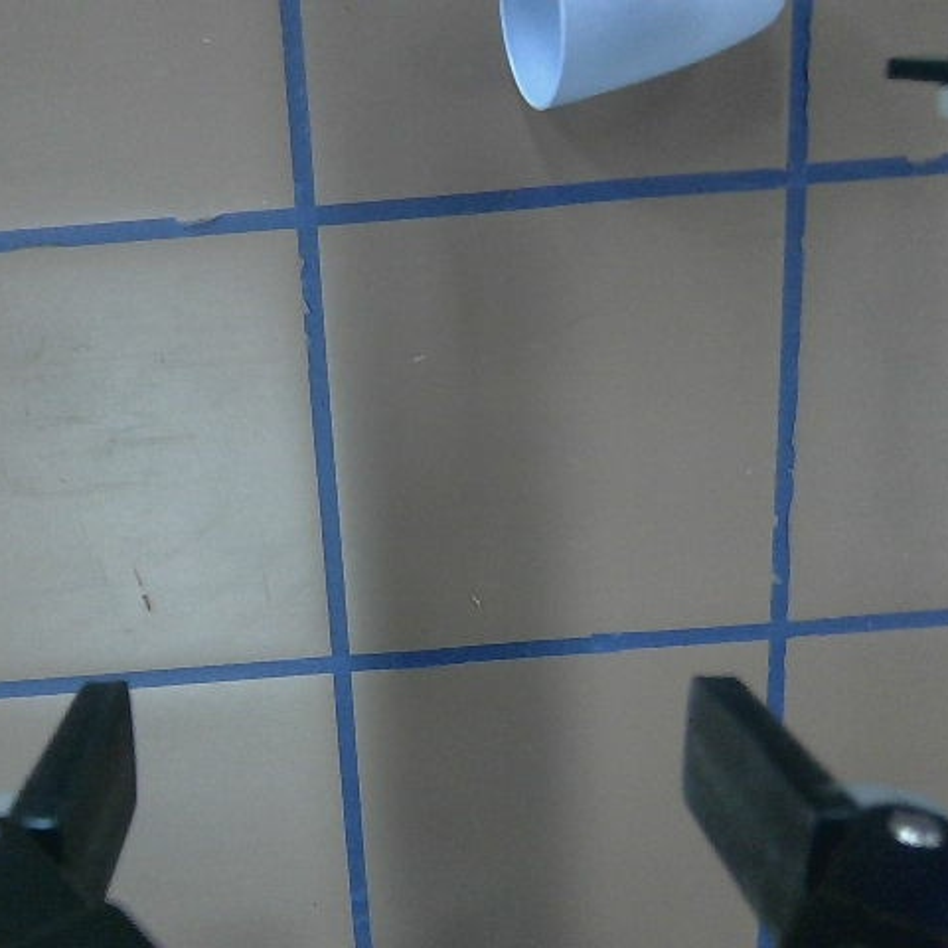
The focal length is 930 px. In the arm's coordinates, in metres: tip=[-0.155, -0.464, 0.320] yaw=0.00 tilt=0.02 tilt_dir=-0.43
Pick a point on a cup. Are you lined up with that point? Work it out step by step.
Cup: pixel (573, 50)
Where the gripper would land: (365, 412)
Error right in the image: about 0.081 m
Error up in the image: about 0.154 m
Image right, in the arm's axes = (cos(yaw), sin(yaw)) = (cos(0.00), sin(0.00)) = (1.000, 0.000)
Image up, in the arm's axes = (-sin(yaw), cos(yaw)) = (0.000, 1.000)
Move = error right * image right + error up * image up = 0.081 * (1.000, 0.000) + 0.154 * (0.000, 1.000) = (0.081, 0.154) m
Goal = tip + move = (-0.155, -0.464) + (0.081, 0.154) = (-0.074, -0.310) m
Distance to move = sqrt(0.081^2 + 0.154^2) = 0.174 m
Lined up (within 0.02 m)? 0.174 >= 0.02, so no
